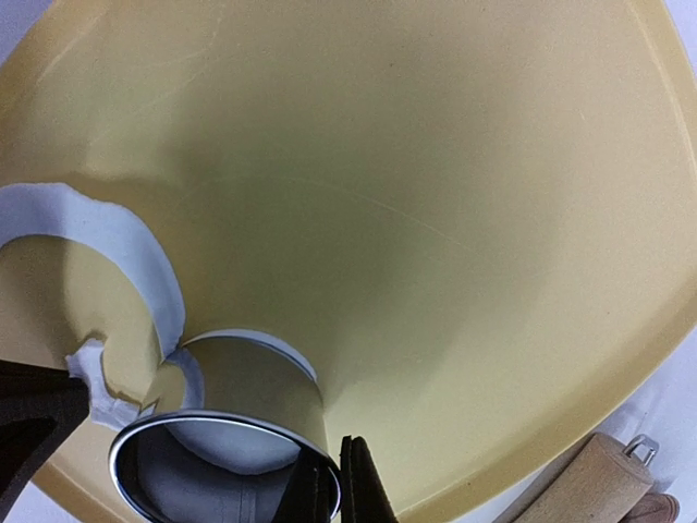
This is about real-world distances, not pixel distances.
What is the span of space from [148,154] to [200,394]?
0.062m

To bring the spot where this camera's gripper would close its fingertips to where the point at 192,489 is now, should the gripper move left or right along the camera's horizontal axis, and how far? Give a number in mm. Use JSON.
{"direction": "left", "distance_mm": 48}

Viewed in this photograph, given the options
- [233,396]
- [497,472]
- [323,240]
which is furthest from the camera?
[497,472]

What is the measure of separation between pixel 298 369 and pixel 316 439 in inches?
1.06

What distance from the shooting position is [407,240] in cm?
10.1

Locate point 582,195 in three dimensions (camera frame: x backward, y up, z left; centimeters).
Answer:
(-10.1, 2.1, -7.7)

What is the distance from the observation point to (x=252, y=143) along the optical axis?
0.294ft

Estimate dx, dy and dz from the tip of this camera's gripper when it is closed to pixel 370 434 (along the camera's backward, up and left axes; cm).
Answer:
(-2.6, -0.8, -0.8)

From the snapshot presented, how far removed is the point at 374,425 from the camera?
0.118 meters

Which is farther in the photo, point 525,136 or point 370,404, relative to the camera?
point 370,404

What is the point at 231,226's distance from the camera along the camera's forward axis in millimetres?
95

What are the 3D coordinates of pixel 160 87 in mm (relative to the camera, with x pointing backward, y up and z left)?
(-83, 45, 47)

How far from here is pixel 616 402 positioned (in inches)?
4.57

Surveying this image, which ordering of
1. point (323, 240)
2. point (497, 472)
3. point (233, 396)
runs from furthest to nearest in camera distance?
1. point (497, 472)
2. point (323, 240)
3. point (233, 396)

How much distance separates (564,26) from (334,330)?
4.61 inches

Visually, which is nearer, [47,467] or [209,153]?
[209,153]

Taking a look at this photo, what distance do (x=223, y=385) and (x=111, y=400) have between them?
2.42 inches

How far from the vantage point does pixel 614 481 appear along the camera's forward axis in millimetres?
109

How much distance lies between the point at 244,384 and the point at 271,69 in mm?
77

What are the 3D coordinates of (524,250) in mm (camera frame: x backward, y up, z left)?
(-105, 4, -56)

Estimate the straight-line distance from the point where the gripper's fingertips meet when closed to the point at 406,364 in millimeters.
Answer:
32

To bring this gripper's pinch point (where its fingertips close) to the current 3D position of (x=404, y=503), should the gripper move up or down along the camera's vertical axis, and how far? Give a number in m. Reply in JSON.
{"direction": "down", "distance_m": 0.050}

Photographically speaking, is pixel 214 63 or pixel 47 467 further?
pixel 47 467

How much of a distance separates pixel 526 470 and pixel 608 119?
0.434 feet

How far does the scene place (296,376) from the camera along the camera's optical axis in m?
0.100

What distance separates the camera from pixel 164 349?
0.103m

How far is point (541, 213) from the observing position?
0.334ft
